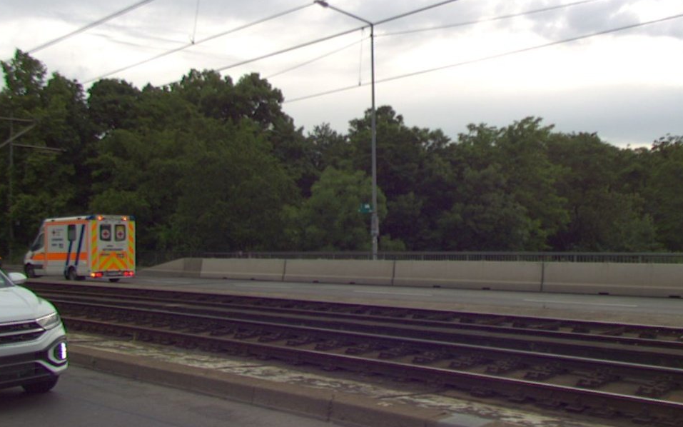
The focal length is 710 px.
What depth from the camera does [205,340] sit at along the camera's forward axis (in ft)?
35.2

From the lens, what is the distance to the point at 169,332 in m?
13.0

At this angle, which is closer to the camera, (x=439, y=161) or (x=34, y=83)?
(x=439, y=161)

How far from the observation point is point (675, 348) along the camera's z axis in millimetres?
9398

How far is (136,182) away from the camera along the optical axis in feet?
158

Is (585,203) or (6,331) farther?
(585,203)

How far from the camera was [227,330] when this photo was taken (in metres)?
12.8

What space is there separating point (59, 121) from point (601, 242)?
44.4 metres

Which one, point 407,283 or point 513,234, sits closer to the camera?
point 407,283

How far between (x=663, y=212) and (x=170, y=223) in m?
51.3

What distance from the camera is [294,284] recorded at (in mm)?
29387

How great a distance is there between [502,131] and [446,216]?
10.1 meters

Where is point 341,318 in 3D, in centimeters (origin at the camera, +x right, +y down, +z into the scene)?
(2, 202, 1405)

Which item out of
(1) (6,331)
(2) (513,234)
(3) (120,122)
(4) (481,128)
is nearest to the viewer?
(1) (6,331)

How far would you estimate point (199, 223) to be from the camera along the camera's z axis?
41.6 meters

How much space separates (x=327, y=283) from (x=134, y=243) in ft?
25.2

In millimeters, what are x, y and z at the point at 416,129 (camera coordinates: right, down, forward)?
(4637, -5010, 43714)

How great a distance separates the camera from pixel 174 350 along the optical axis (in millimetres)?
10929

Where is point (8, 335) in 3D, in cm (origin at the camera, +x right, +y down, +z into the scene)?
(-362, 130, 792)

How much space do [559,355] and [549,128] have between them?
152 ft

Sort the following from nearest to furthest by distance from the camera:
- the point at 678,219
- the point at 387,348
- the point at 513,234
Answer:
1. the point at 387,348
2. the point at 513,234
3. the point at 678,219

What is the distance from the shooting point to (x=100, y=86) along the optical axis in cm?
5802

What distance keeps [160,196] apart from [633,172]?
51.1 metres
